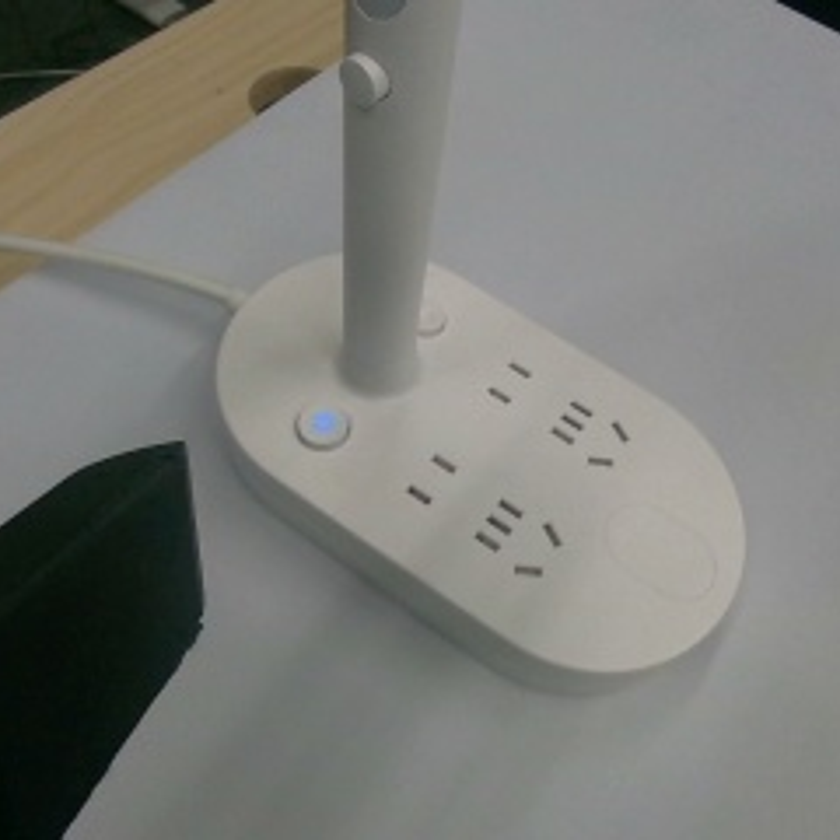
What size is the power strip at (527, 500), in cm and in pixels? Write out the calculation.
Real span ≈ 17.5 cm
Opposite edges: (242, 311), (714, 625)
Span in pixels = √((714 - 242)² + (625 - 311)²) = 567 px
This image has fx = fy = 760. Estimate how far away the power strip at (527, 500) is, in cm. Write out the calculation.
Depth = focal length · real span / span in pixels = 760 · 17.5 / 567 = 23.5 cm
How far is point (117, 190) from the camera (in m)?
0.33
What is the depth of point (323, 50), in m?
0.40
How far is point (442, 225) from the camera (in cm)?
32.0
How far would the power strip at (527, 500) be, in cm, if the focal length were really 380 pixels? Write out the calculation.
Depth = focal length · real span / span in pixels = 380 · 17.5 / 567 = 11.7 cm
